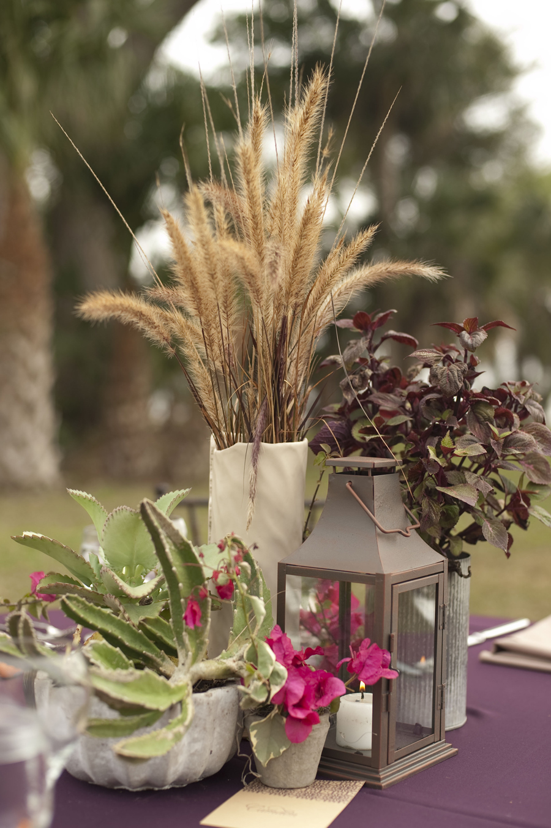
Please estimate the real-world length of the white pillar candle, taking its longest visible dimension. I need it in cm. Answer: 4.9
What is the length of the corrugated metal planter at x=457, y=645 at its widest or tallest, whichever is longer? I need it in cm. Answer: 17.4
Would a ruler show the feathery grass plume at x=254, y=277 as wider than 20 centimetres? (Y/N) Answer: Y
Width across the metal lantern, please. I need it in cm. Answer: 14.3
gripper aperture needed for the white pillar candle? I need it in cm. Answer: 3.2
